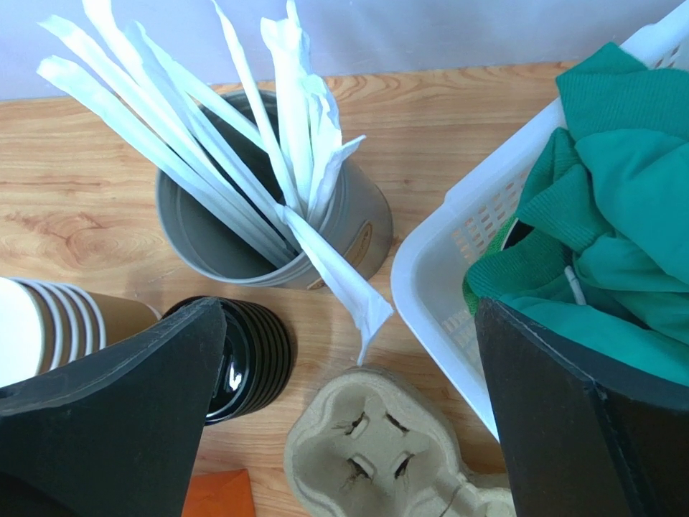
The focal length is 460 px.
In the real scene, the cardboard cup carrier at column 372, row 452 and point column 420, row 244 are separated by 17 centimeters, point to point.
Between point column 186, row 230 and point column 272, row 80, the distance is 21 centimeters.
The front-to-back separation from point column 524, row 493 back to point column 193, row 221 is 16 centimeters.
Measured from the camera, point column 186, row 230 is 26 centimeters away.
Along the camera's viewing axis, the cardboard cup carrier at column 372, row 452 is 34 centimeters out.
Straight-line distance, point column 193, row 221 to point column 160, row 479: 19 centimeters.
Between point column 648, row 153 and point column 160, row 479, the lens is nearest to point column 160, row 479.
